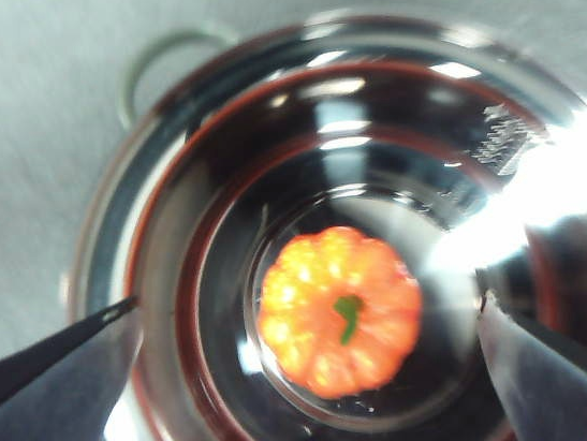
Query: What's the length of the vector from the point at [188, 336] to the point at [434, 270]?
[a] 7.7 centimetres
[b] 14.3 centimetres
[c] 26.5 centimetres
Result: b
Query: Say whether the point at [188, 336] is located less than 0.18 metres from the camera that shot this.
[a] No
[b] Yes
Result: a
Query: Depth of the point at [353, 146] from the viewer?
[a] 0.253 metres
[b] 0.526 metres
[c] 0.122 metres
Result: a
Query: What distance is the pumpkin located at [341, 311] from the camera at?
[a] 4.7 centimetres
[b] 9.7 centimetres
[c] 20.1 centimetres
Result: c
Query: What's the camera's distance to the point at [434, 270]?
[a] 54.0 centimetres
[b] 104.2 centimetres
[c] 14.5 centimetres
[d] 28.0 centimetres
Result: d
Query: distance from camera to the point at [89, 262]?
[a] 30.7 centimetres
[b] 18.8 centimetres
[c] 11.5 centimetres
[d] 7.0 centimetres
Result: b
